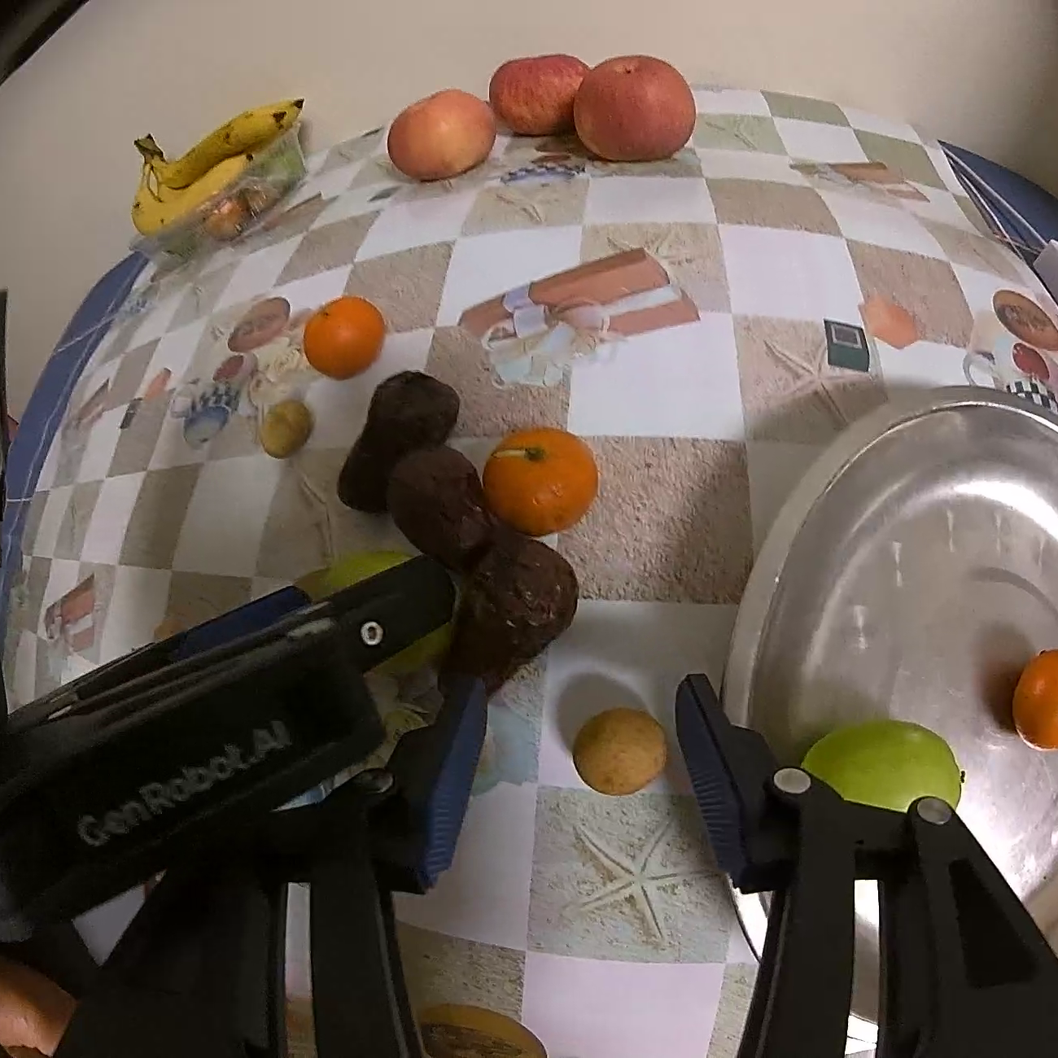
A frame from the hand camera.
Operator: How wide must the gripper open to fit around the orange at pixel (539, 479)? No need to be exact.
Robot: Roughly 4 centimetres.
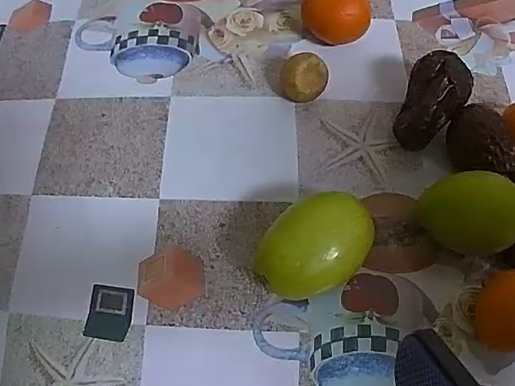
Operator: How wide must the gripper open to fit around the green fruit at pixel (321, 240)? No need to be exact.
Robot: Roughly 5 centimetres.
